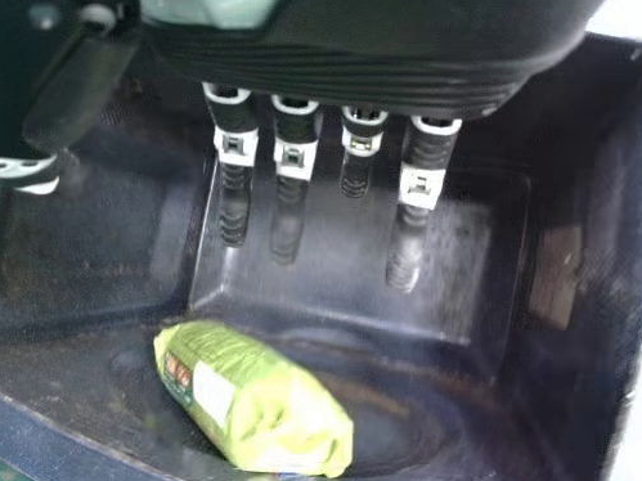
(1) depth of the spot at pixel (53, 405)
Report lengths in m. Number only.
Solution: 0.192
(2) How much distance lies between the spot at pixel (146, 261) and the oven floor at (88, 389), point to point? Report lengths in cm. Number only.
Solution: 17.5
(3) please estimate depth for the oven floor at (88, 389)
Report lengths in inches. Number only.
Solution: 8.8
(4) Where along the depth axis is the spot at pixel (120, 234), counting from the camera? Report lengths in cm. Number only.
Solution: 34.7
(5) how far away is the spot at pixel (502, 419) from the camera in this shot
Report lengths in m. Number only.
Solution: 0.294
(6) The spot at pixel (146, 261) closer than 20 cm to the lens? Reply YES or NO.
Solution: NO
